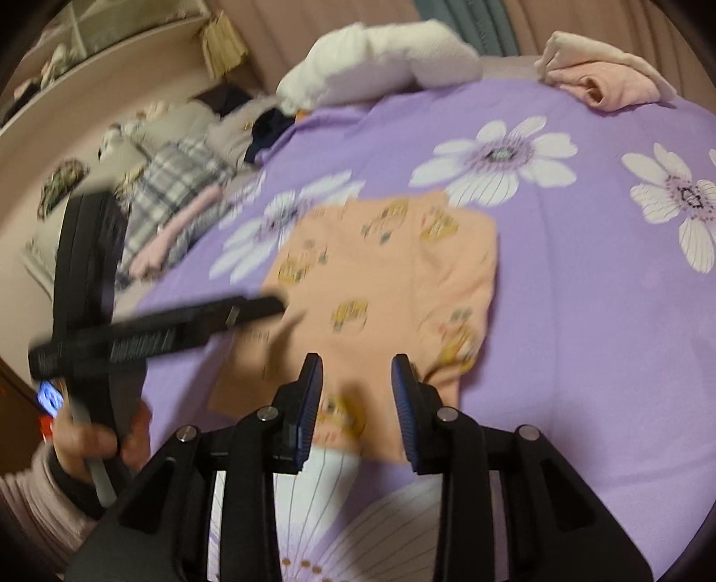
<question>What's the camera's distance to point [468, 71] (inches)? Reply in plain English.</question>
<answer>From where the picture was taken, point [468, 71] is about 14.8 in away.</answer>
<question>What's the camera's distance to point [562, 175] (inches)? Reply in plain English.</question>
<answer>From where the picture was taken, point [562, 175] is about 9.1 in away.</answer>
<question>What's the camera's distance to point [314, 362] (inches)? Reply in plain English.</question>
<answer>From where the picture was taken, point [314, 362] is about 4.2 in away.</answer>
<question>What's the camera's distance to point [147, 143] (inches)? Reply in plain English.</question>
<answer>From where the picture was taken, point [147, 143] is about 33.8 in away.</answer>
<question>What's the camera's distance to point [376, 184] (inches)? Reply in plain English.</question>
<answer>From where the picture was taken, point [376, 184] is about 14.3 in away.</answer>
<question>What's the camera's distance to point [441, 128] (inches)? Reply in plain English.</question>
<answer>From where the picture was taken, point [441, 128] is about 16.3 in away.</answer>
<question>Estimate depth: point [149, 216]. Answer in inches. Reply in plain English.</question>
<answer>Measured from the camera, point [149, 216] is 25.6 in away.</answer>
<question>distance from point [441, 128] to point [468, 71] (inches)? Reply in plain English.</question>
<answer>Point [441, 128] and point [468, 71] sit about 6.2 in from each other.</answer>
